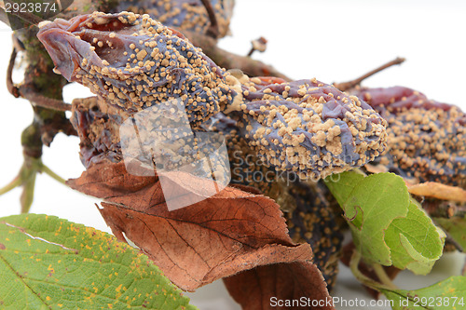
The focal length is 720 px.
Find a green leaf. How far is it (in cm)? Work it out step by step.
Position in the image: (388, 222)
Edges: (339, 175), (432, 264)
Apparent size = sqrt((432 - 339)^2 + (264 - 175)^2) = 129 px
Physical size ≈ 2.3 cm
Depth = focal length * physical size / apparent size = 720 * 2.3 / 129 = 12.8 cm
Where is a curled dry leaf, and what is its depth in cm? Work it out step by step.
Position in the image: (198, 229)
Edges: (68, 182), (323, 281)
Apparent size = sqrt((323 - 68)^2 + (281 - 182)^2) = 274 px
Physical size ≈ 4.7 cm
Depth = focal length * physical size / apparent size = 720 * 4.7 / 274 = 12.4 cm
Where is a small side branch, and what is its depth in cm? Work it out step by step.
Position in the image: (369, 74)
Edges: (338, 88), (404, 59)
Apparent size = sqrt((404 - 338)^2 + (88 - 59)^2) = 72 px
Physical size ≈ 1.7 cm
Depth = focal length * physical size / apparent size = 720 * 1.7 / 72 = 17.0 cm
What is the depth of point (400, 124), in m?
0.15
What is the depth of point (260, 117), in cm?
12.6
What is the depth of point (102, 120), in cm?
13.4
